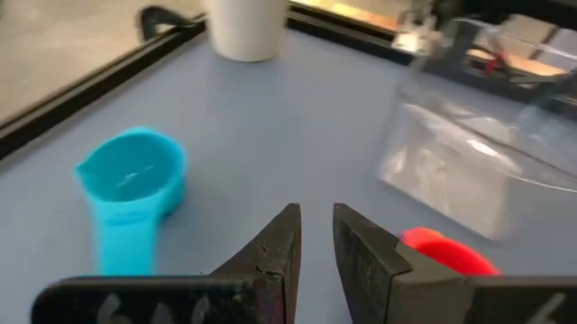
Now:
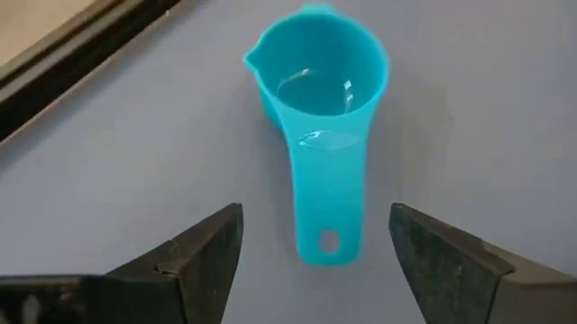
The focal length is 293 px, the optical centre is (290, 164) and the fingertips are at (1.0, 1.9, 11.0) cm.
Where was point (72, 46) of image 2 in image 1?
out of view
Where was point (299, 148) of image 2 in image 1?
[104, 226]
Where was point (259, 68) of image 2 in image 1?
[87, 175]
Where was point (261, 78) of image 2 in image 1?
[85, 182]
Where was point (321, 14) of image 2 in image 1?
[141, 133]
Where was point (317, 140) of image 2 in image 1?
[118, 219]
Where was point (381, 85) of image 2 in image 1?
[178, 173]
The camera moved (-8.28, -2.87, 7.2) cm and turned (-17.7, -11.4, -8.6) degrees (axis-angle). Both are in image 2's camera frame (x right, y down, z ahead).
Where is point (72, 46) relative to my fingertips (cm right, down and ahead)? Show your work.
Match in image 1: out of view, so can't triangulate
Depth by eye ≈ 18.7 cm
Right of the camera ≈ -14.1 cm
Down from the camera ≈ -7.7 cm
From the fingertips = (right, down, depth) - fingertips = (-14.1, -7.7, 18.7) - (1.0, 1.9, 11.0) = (-15.1, -9.6, 7.7) cm
Between the fingers? no
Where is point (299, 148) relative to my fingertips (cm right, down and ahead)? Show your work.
Match in image 1: (104, 226)
Lens distortion: small
With the camera's turn undone = (104, 226) rotated by (17.7, 11.4, 8.6) degrees = (178, 111)
Shift in x = 178 - 299 = -121 px
Pixels from centre = 178 - 290 = -112 px
Depth = (focal length · move right - pixels from centre · move ahead) / shift = (293 · (-8.28) - (-112) · 7.2) / (-121) = (-2426.04 - (-806.4)) / (-121) = -1619.64 / (-121) = 13.4 cm
Right of the camera = (x - centre x) · depth / focal length = (299 - 290) · 13.4 / 293 = 0.4 cm
Down from the camera = (y - centre y) · depth / focal length = (148 - 164) · 13.4 / 293 = -0.7 cm
From the fingertips = (right, down, depth) - fingertips = (0.4, -0.7, 13.4) - (1.0, 1.9, 11.0) = (-0.6, -2.6, 2.4) cm
Between the fingers? no
